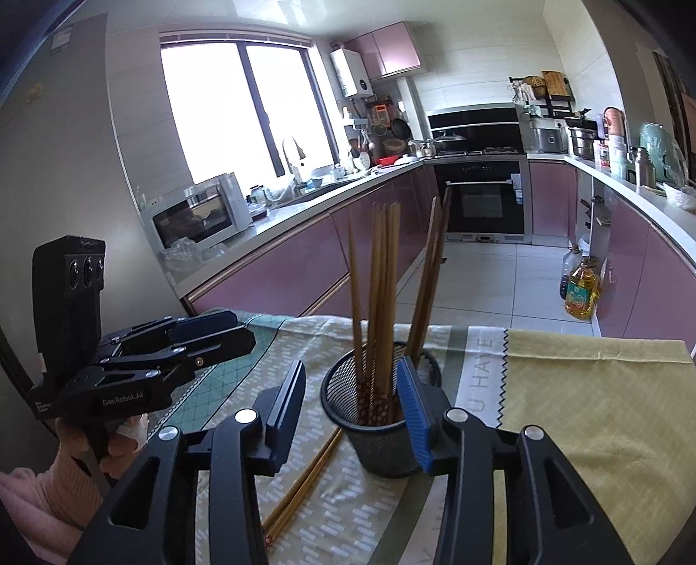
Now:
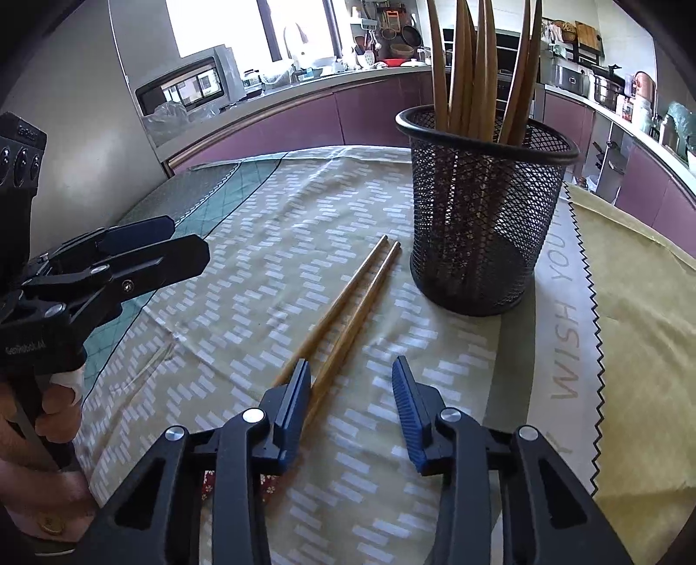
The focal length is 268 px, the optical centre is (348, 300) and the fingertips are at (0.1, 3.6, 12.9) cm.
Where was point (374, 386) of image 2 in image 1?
[325, 516]
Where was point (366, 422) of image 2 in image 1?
[319, 533]
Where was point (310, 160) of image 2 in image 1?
[299, 334]
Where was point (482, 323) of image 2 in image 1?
[394, 483]
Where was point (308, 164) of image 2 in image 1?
[297, 338]
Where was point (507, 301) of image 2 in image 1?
[411, 470]
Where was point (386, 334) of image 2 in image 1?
[335, 488]
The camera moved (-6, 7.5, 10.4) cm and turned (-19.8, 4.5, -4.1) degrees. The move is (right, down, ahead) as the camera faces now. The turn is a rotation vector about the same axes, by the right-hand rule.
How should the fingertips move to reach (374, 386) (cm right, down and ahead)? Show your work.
In image 1: (325, 516)
Lens distortion: too large to triangulate
Depth by eye ≈ 12.5 cm
Right of the camera = (x − centre x) × depth / focal length = (374 − 348) × 12.5 / 268 = 1.2 cm
Down from the camera = (y − centre y) × depth / focal length = (386 − 300) × 12.5 / 268 = 4.0 cm
From the fingertips = (right, down, depth) − fingertips = (1.2, 4.0, 12.5) − (0.1, 3.6, 12.9) = (1.1, 0.4, -0.4) cm
Between the fingers? yes
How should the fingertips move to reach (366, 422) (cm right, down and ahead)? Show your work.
In image 1: (319, 533)
Lens distortion: too large to triangulate
Depth by eye ≈ 11.4 cm
Right of the camera ≈ 0.8 cm
Down from the camera ≈ 5.6 cm
From the fingertips = (right, down, depth) − fingertips = (0.8, 5.6, 11.4) − (0.1, 3.6, 12.9) = (0.7, 2.0, -1.5) cm
Between the fingers? maybe
